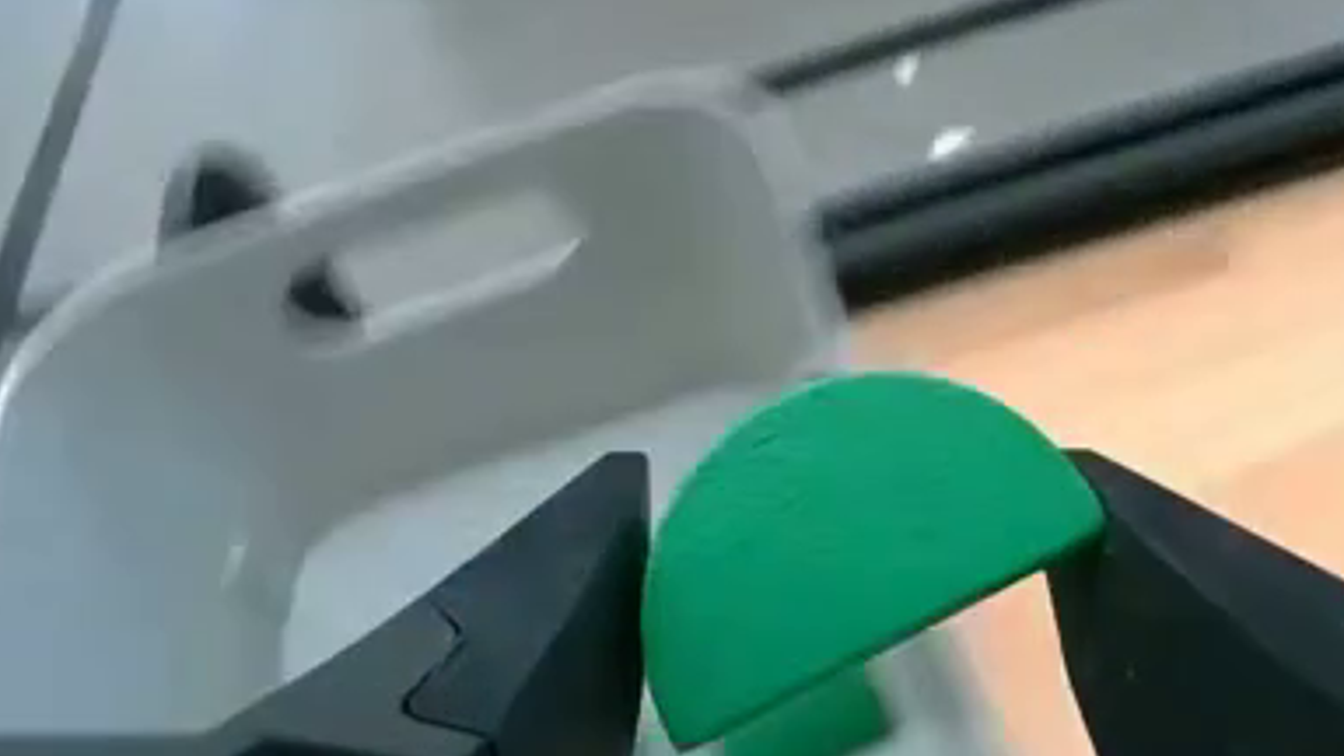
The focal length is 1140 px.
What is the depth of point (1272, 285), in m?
0.243
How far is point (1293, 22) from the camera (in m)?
1.481
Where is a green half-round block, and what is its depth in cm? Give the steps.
Pixel: (883, 498)
Edge pixels: (645, 623), (1026, 422)
Apparent size = √((1026 - 645)² + (623 - 422)²) = 431 px
Physical size ≈ 3.3 cm
Depth = focal length · physical size / apparent size = 1140 · 3.3 / 431 = 8.7 cm
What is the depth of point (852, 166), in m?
1.511
